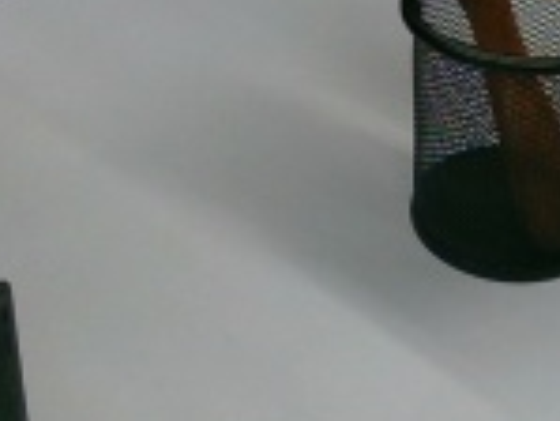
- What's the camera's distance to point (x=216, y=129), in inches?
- Roughly 16.0 inches.
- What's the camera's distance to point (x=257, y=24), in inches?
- Roughly 19.0 inches.
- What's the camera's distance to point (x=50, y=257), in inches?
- Roughly 13.7 inches.
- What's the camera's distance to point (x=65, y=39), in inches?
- Roughly 19.4 inches.
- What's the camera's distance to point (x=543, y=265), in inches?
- Roughly 11.9 inches.
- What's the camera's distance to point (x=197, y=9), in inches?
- Roughly 19.9 inches.
